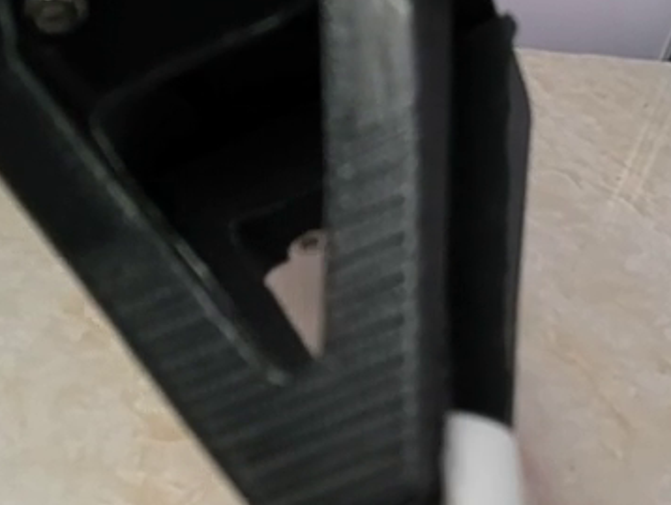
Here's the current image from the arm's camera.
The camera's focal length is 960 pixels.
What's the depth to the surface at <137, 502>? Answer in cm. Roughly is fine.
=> 36
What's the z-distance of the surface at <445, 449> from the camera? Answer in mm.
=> 89
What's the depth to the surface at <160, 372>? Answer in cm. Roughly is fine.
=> 9
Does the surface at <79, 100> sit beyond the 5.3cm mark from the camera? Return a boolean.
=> true
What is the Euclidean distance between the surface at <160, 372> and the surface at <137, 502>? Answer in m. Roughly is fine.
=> 0.29
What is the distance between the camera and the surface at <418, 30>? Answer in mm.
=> 86
